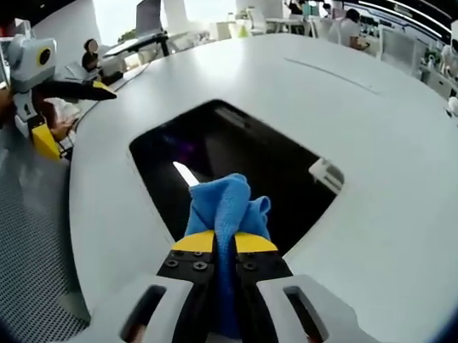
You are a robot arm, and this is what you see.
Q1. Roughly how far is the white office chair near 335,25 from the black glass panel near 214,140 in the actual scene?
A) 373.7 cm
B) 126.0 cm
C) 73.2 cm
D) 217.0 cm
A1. D)

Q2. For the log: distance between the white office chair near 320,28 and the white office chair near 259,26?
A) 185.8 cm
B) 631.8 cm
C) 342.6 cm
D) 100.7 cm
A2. A)

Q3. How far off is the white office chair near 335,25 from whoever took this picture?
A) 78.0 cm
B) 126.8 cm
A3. B)

